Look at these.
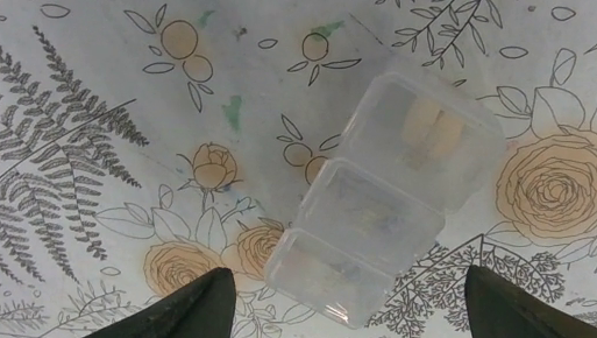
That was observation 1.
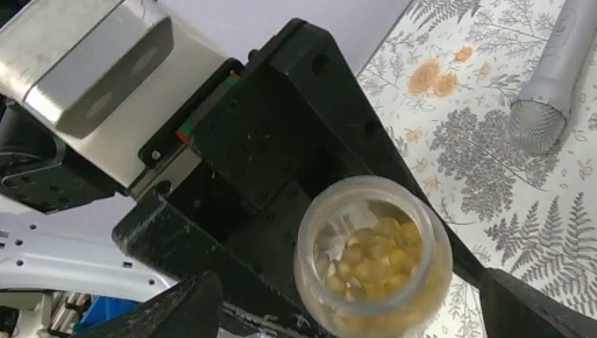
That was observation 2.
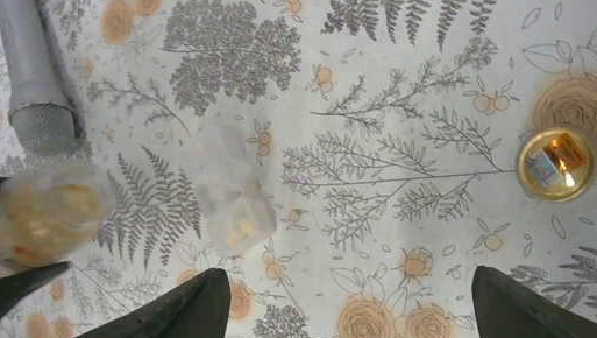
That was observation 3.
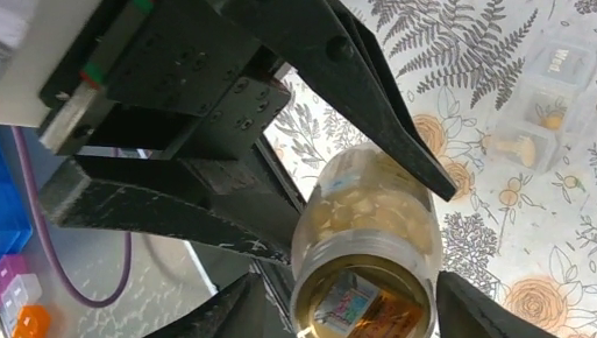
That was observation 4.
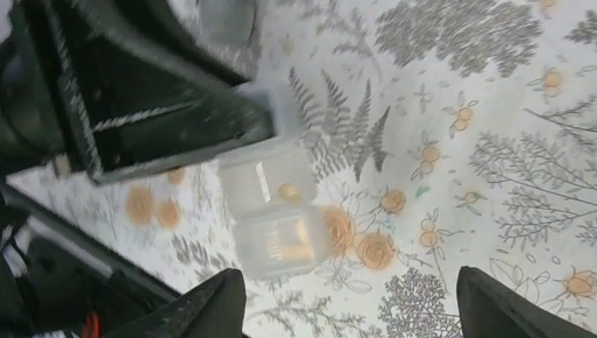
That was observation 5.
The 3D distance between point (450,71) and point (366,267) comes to 0.156 metres.
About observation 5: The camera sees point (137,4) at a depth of 0.274 metres.
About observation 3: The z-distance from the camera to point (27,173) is 0.277 metres.
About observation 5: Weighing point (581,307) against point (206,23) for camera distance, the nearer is point (581,307).
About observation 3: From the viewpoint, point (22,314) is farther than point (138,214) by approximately 0.091 metres.
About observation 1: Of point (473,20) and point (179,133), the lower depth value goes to point (473,20).
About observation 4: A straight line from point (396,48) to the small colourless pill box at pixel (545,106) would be 0.129 metres long.
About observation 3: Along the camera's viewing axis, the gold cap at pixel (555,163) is 0.237 metres out.
